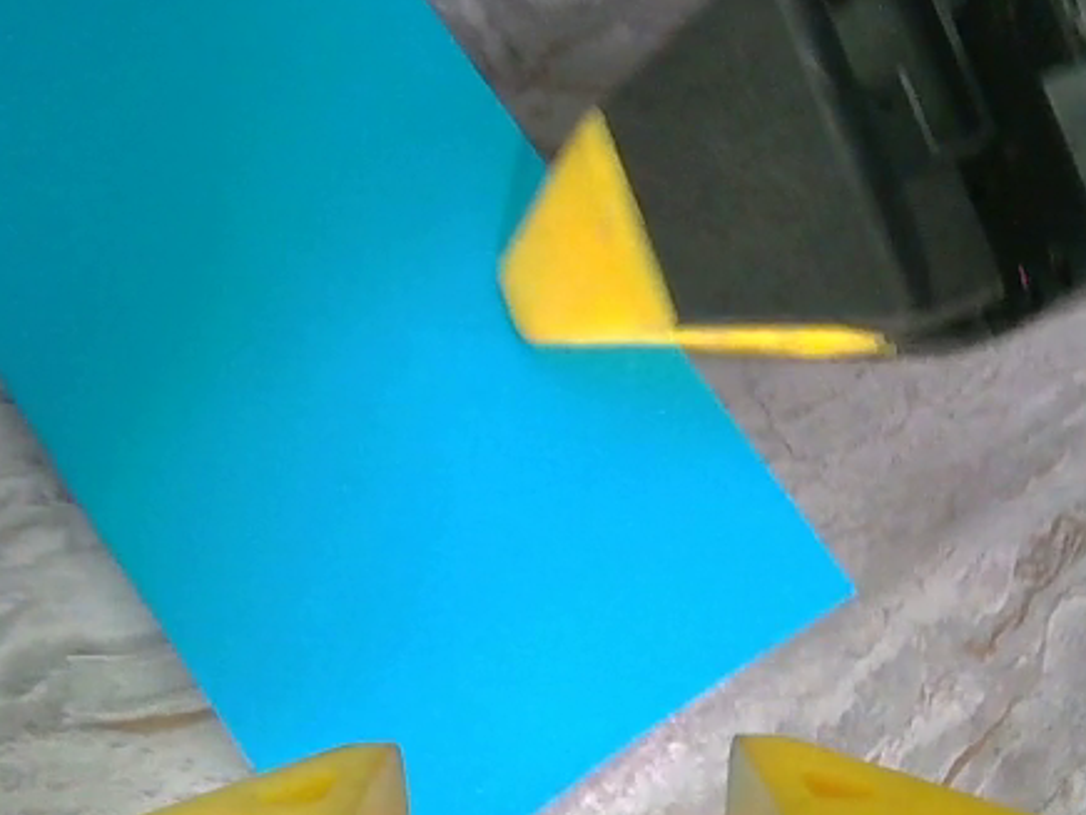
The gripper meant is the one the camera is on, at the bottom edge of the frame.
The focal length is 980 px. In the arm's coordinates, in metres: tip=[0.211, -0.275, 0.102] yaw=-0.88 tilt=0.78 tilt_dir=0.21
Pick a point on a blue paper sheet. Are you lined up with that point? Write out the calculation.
Blue paper sheet: at (168, 123)
Spot straight below the gripper: (358, 731)
Offset right in the picture ≈ -0.040 m
Offset up in the picture ≈ 0.104 m
Picture right, in the arm's axes = (cos(yaw), sin(yaw)) = (cos(-0.88), sin(-0.88)) = (0.637, -0.771)
Picture up, in the arm's axes = (-sin(yaw), cos(yaw)) = (0.771, 0.637)
Move = offset right × picture right + offset up × picture up = -0.040 × (0.637, -0.771) + 0.104 × (0.771, 0.637) = (0.055, 0.097) m
New position = tip + move = (0.211, -0.275) + (0.055, 0.097) = (0.266, -0.178) m
Distance to move = √(0.055² + 0.097²) = 0.112 m
Lined up (within 0.02 m)? 0.112 ≥ 0.02, so no
